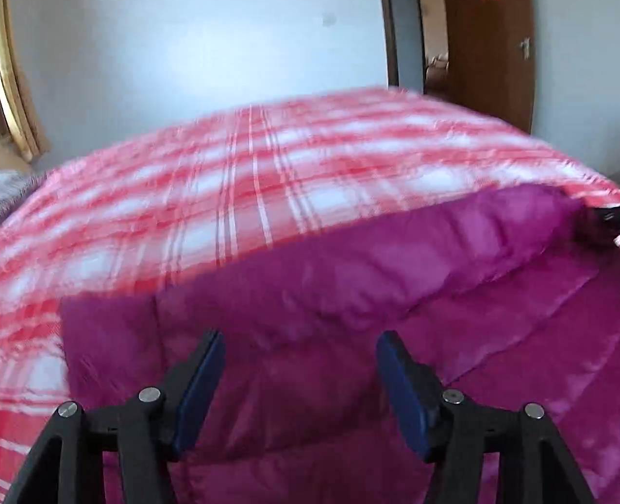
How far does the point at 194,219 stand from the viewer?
366mm

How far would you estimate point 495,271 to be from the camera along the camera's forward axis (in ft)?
0.73

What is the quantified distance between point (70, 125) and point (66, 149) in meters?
0.20

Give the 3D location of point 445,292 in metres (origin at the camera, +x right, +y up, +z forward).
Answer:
(0.106, -0.031, 0.214)

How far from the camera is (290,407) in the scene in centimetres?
15.6

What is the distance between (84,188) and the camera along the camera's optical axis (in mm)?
591

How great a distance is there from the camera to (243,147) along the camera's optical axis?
570 millimetres

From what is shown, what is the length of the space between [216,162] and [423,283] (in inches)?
17.72

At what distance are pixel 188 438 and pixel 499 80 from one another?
2514 millimetres

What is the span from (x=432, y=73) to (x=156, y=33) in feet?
11.32

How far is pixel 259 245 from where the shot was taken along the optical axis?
0.997ft

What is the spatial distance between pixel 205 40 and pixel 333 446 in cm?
210.6

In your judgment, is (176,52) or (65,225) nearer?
(65,225)

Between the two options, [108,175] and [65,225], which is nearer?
[65,225]

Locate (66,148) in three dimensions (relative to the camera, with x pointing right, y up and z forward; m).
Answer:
(-1.809, 0.790, 1.566)

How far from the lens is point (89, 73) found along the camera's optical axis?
1.32 m

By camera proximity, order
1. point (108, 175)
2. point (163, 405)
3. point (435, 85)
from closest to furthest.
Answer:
point (163, 405), point (108, 175), point (435, 85)

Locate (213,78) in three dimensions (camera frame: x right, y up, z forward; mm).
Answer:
(-623, 1148, 1654)

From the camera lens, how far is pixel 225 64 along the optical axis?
1615 mm

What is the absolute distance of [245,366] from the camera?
0.18m

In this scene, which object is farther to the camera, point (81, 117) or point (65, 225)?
point (81, 117)

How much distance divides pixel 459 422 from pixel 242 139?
0.66 metres

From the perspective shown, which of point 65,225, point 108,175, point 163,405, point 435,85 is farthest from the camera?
point 435,85
